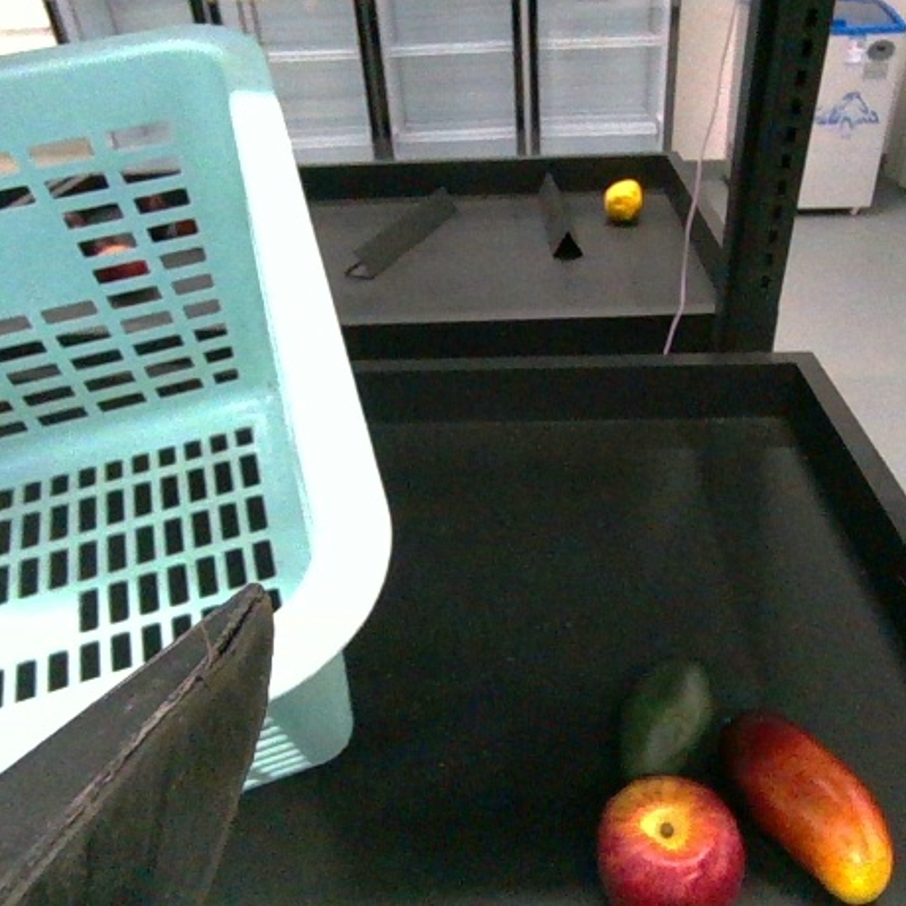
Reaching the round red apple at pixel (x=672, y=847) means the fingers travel 6.7cm right, 32.3cm down and 17.5cm forward.
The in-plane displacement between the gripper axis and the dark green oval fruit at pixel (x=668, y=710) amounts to 8.1cm right and 33.5cm down.
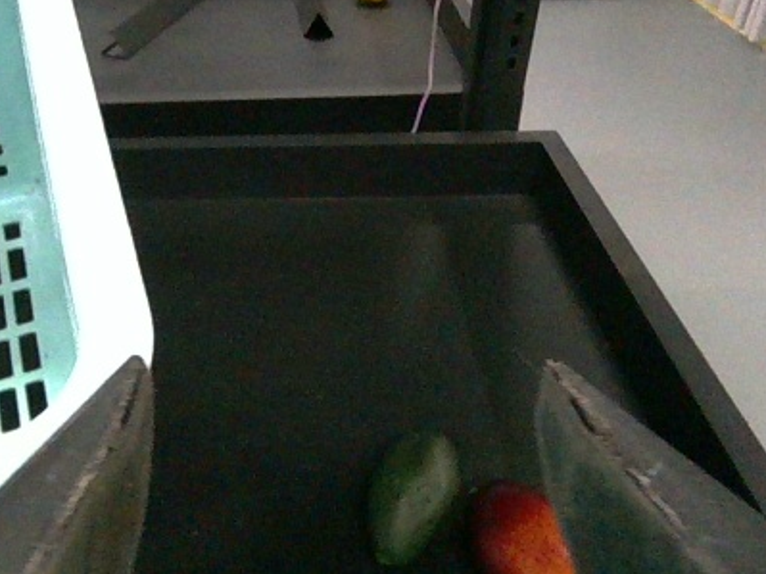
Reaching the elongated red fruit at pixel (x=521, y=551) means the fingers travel 13.7cm right, 33.6cm down and 22.1cm forward.
